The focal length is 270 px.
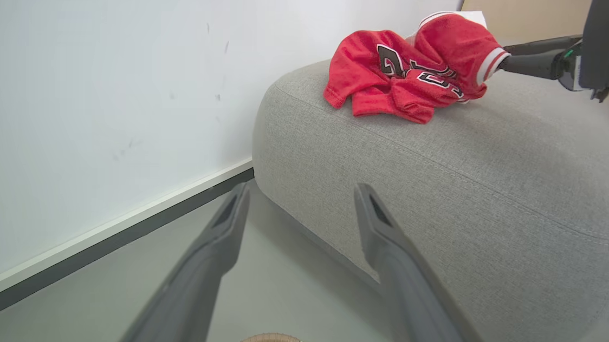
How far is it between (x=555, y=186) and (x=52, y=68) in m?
0.618

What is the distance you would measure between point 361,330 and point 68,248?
1.737 feet

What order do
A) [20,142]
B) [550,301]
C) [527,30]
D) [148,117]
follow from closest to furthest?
[550,301]
[20,142]
[148,117]
[527,30]

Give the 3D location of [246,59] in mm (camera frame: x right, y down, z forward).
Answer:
(-124, -238, 560)

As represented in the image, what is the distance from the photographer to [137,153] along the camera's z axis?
464 millimetres

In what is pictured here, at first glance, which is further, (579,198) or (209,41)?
(209,41)

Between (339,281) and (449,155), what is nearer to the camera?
(449,155)

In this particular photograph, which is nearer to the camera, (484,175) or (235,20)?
(484,175)

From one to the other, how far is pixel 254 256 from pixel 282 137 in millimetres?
263

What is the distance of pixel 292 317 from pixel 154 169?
38.6cm

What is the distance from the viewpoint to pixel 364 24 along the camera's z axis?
2.685 ft

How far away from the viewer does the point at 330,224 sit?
1.301 feet

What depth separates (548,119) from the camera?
342mm

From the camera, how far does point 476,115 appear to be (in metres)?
0.336

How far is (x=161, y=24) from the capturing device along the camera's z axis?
406 millimetres

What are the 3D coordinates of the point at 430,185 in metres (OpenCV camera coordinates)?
(0.142, 0.016, 0.293)

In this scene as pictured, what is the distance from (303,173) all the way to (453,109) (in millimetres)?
223

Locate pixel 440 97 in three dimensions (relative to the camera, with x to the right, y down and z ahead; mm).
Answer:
(167, -90, 323)

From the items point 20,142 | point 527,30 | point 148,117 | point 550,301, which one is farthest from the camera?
point 527,30

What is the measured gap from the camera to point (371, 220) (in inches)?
3.58

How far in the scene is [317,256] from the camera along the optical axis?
53.8 cm

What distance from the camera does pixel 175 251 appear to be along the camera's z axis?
50.2 cm

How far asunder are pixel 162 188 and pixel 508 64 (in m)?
0.601
